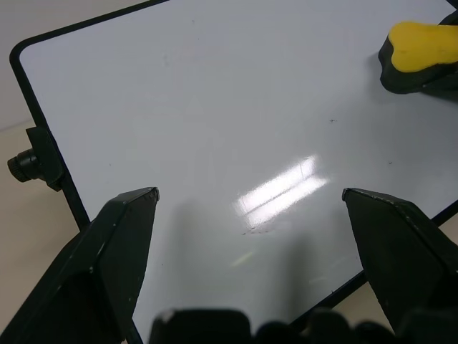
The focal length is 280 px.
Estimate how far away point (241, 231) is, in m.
0.13
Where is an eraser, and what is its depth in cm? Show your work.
Location: (418, 43)
Edge pixels: (417, 22), (420, 92)
Size in pixels = √((420 - 417)² + (92 - 22)²) = 70 px
Actual size ≈ 3.9 cm
Depth = focal length × actual size / size in pixels = 280 × 3.9 / 70 = 15.6 cm
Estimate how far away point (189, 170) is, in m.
0.14
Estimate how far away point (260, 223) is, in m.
0.13
